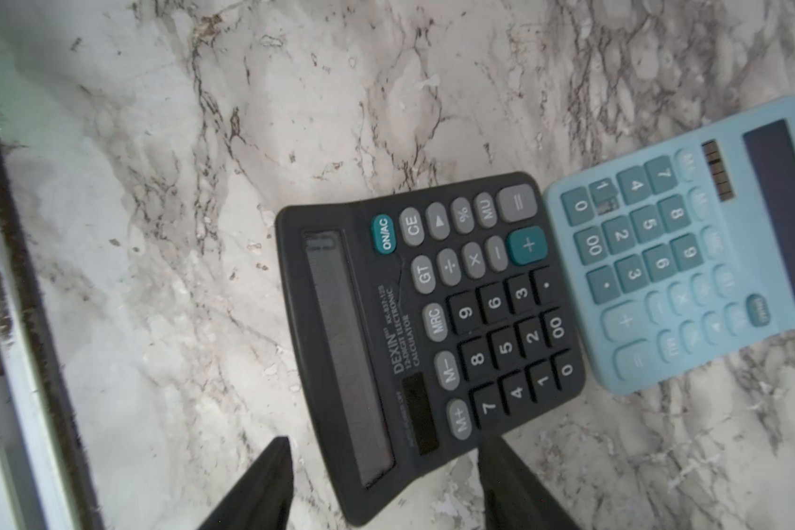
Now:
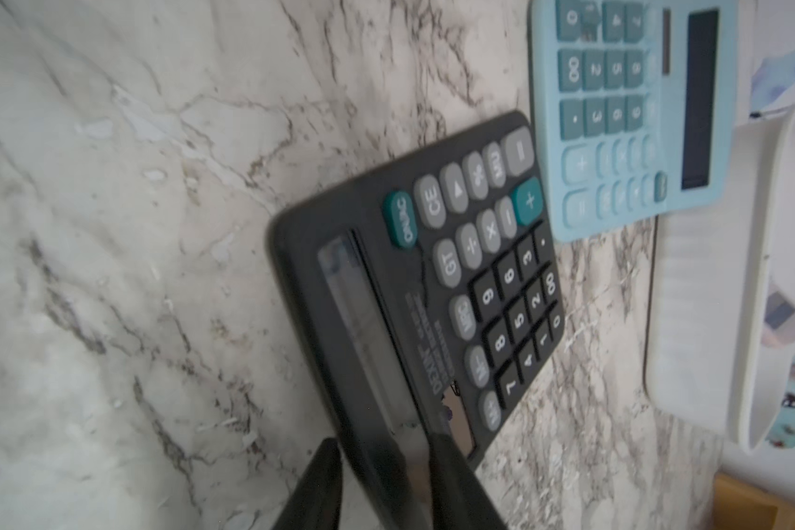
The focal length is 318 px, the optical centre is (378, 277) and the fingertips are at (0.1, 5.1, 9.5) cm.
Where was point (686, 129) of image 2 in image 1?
[780, 246]
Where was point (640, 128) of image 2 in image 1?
[703, 262]
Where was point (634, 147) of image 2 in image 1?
[699, 283]
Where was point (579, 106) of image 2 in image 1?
[610, 271]
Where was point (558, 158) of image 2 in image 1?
[596, 320]
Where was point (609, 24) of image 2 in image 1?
[628, 191]
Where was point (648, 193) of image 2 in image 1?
[738, 322]
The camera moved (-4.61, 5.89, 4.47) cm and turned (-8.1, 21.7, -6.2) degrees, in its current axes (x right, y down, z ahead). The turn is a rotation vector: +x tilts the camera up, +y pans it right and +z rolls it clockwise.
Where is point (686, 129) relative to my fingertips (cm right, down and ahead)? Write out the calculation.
Match in image 1: (780, 246)
Lens distortion: small
Without the rotation = (780, 246) rotated by (8.1, -21.7, 6.2) degrees = (567, 242)
Parallax in x = 567 - 686 = -119 px
Pixels from centre = 567 - 378 = 189 px
Depth = (focal length × move right - pixels from centre × move ahead) / parallax = (318 × (-4.61) - 189 × 4.47) / (-119) = (-1465.98 - 844.83) / (-119) = -2310.81 / (-119) = 19.4 cm
Right of the camera ≈ 18.9 cm
Down from the camera ≈ -8.5 cm
Offset = (right, down, depth) - fingertips = (18.9, -8.5, 19.4) - (0.1, 5.1, 9.5) = (18.8, -13.6, 9.9) cm
Between the fingers? no
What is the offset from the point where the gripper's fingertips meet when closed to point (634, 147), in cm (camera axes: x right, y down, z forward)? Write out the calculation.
Match in image 1: (699, 283)
Lens distortion: small
Without the rotation = (699, 283) rotated by (8.1, -21.7, 6.2) degrees = (517, 262)
Parallax in x = 517 - 634 = -117 px
Pixels from centre = 517 - 378 = 139 px
Depth = (focal length × move right - pixels from centre × move ahead) / parallax = (318 × (-4.61) - 139 × 4.47) / (-117) = (-1465.98 - 621.33) / (-117) = -2087.31 / (-117) = 17.8 cm
Right of the camera ≈ 14.4 cm
Down from the camera ≈ -6.8 cm
Offset = (right, down, depth) - fingertips = (14.4, -6.8, 17.8) - (0.1, 5.1, 9.5) = (14.3, -11.9, 8.3) cm
Between the fingers? no
